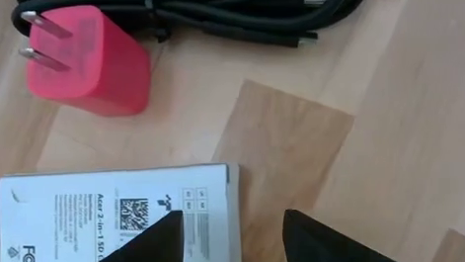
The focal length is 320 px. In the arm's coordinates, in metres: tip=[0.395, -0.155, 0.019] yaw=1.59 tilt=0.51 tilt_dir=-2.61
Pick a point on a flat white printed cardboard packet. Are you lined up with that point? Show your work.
Flat white printed cardboard packet: pixel (116, 220)
Where the gripper would land: (243, 223)
Offset right in the picture ≈ -0.051 m
Offset up in the picture ≈ 0.001 m
Picture right, in the arm's axes = (cos(yaw), sin(yaw)) = (cos(1.59), sin(1.59)) = (-0.019, 1.000)
Picture up, in the arm's axes = (-sin(yaw), cos(yaw)) = (-1.000, -0.019)
Move = offset right × picture right + offset up × picture up = -0.051 × (-0.019, 1.000) + 0.001 × (-1.000, -0.019) = (0.000, -0.051) m
Goal = tip + move = (0.395, -0.155) + (0.000, -0.051) = (0.395, -0.206) m
Distance to move = √(0.000² + (-0.051)²) = 0.051 m
Lined up (within 0.02 m)? 0.051 ≥ 0.02, so no
